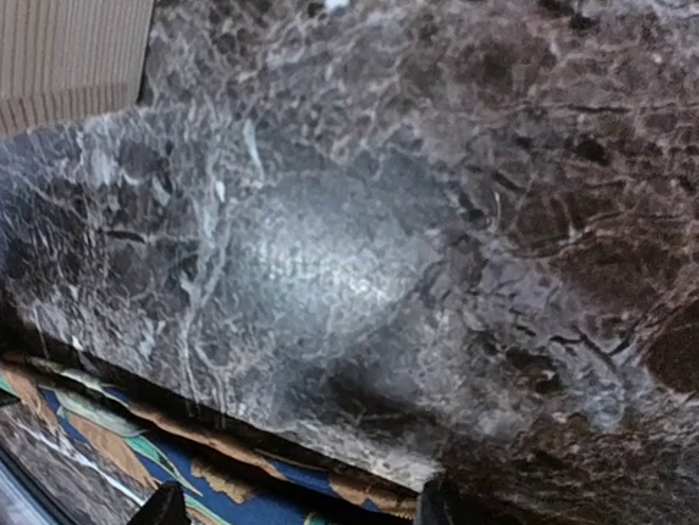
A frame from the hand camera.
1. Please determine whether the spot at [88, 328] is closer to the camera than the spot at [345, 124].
no
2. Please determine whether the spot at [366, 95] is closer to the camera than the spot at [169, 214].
yes
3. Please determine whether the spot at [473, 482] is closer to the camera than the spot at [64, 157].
yes
